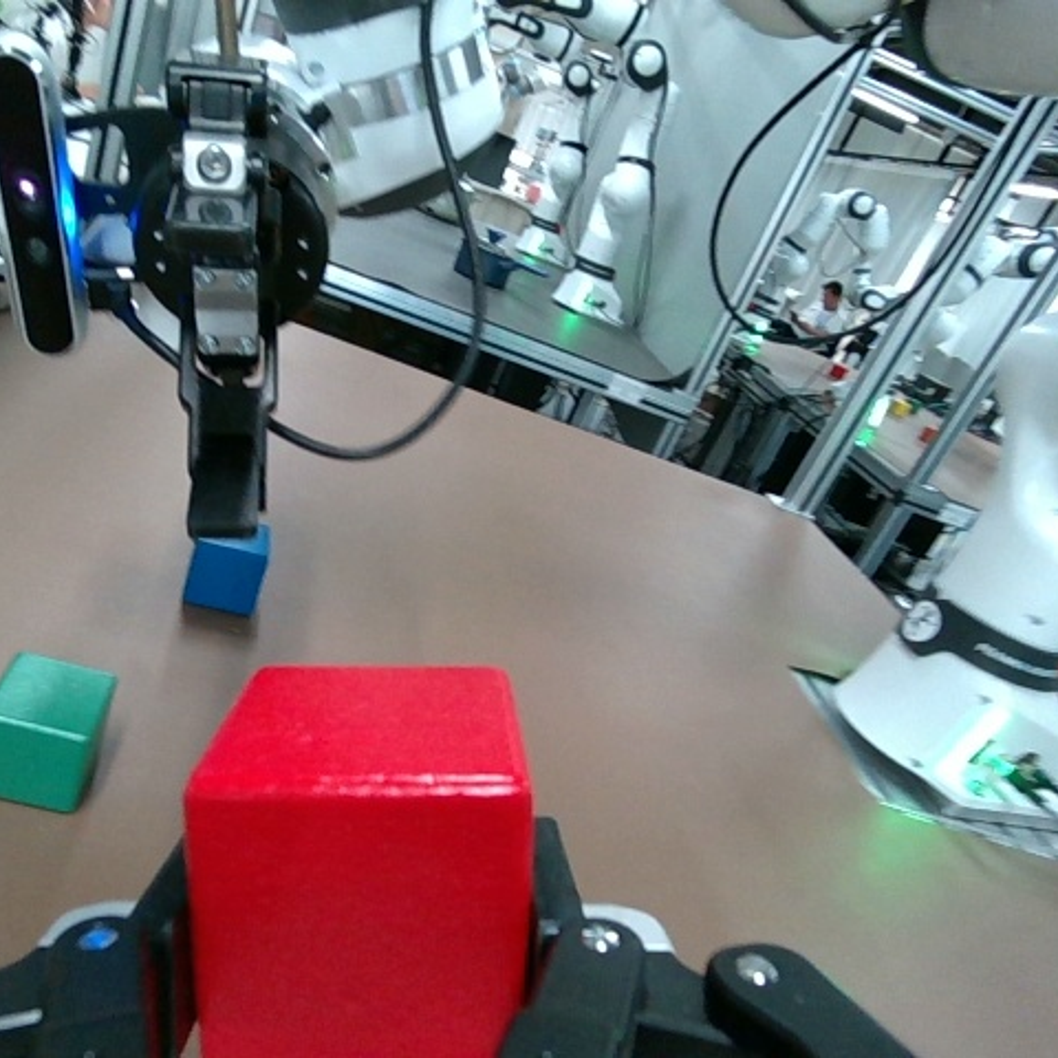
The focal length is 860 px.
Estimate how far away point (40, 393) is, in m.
0.839
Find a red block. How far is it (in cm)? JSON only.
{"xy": [360, 851], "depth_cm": 12.1}
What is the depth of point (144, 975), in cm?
11.4
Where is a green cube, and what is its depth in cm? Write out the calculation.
Location: (42, 732)
Edges: (20, 804), (57, 661)
Size in pixels = sqrt((57 - 20)^2 + (804 - 661)^2) = 148 px
Actual size ≈ 6.9 cm
Depth = focal length * actual size / size in pixels = 860 * 6.9 / 148 = 40.1 cm
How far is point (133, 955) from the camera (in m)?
0.115
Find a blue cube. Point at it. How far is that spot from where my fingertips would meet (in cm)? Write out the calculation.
Where the fingertips would meet: at (372, 861), depth ≈ 16.4 cm
Blue cube: at (228, 574), depth ≈ 59.5 cm
Ahead = object depth - fingertip depth = 59.5 - 16.4 = 43.1 cm
Right of the fingertips ≈ -12.7 cm
Down from the fingertips ≈ -3.8 cm
Distance = sqrt(ahead^2 + right^2 + down^2) = sqrt(43.1^2 + (-12.7)^2 + (-3.8)^2) = 45.1 cm
